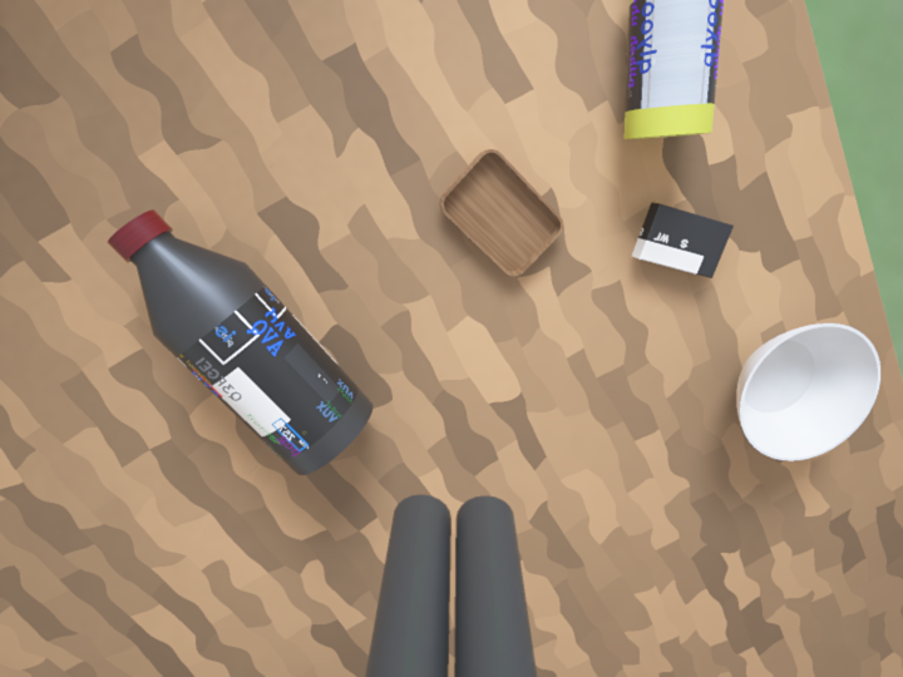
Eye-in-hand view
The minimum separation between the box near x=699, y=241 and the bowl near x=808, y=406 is 0.058 m.
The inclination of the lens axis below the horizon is 71 deg.
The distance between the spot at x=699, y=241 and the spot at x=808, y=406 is 0.166 m.
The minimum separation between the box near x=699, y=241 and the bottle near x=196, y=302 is 0.200 m.
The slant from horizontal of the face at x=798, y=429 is 55 deg.
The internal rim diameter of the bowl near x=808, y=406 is 0.099 m.
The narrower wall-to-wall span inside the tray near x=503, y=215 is 0.046 m.
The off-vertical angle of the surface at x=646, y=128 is 35 deg.
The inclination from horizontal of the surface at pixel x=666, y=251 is 0 deg.
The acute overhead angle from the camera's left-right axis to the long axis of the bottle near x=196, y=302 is 54 deg.
